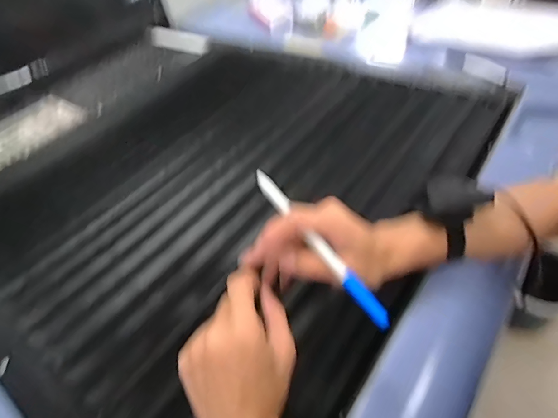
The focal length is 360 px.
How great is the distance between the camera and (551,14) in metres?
0.772

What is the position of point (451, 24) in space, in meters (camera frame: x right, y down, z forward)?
(0.436, -0.468, 0.920)

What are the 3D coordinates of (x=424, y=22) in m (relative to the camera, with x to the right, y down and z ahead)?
(0.383, -0.492, 0.958)

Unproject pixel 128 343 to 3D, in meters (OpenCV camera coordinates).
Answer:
(-0.173, 0.155, 0.420)

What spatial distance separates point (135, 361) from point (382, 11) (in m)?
1.013

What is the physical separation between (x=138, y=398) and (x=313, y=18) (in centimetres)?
95.0

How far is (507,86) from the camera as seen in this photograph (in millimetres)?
632

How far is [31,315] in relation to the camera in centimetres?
44.2

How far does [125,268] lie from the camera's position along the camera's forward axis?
19.48 inches

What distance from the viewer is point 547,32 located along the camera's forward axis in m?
0.802

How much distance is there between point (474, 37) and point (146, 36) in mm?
868

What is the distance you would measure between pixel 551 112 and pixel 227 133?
0.534 meters

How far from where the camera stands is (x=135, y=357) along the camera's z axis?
16.05 inches

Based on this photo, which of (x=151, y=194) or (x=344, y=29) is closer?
(x=151, y=194)

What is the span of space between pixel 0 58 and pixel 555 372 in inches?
81.30

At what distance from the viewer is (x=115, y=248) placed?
0.517 metres

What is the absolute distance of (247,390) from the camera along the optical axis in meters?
0.264

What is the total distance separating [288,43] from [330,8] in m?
0.178

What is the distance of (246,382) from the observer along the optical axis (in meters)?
0.264

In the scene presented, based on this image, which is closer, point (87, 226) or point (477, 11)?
point (87, 226)

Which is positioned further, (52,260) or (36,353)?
(52,260)

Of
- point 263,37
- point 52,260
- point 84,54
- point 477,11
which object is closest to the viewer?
point 52,260

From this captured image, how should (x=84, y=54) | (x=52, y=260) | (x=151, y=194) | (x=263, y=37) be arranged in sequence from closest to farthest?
(x=52, y=260) < (x=151, y=194) < (x=84, y=54) < (x=263, y=37)
